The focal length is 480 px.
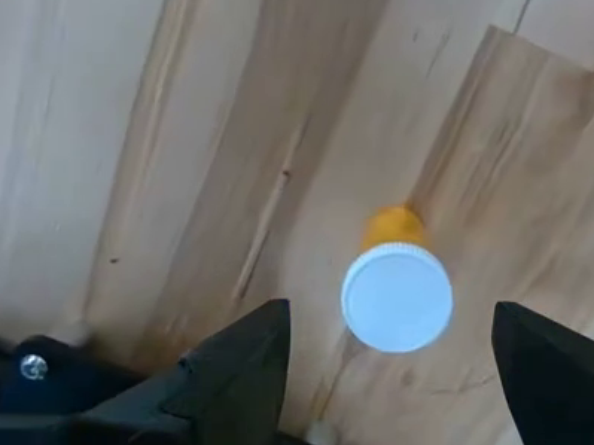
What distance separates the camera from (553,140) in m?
0.160

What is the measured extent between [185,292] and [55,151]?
0.072m

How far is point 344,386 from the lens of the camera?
0.200 meters

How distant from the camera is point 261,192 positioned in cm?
18.5

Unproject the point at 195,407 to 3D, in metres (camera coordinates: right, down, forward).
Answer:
(-0.012, 0.023, 0.061)

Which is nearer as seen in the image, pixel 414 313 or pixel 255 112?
pixel 414 313

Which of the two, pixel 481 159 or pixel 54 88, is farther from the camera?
pixel 54 88

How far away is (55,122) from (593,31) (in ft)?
0.633

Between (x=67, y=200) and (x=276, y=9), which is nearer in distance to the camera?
(x=276, y=9)

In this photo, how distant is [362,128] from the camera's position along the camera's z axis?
172 millimetres

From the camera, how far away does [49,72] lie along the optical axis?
0.187 m

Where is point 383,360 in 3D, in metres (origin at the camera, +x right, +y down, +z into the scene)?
(0.036, 0.057, 0.194)

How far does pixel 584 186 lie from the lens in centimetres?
16.2

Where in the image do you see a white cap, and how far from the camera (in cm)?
[396,296], 12.7 cm

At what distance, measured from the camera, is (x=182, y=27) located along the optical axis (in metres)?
0.174

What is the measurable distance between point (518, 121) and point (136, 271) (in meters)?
0.158

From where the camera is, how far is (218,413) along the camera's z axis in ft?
0.206

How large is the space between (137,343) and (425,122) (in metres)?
0.149
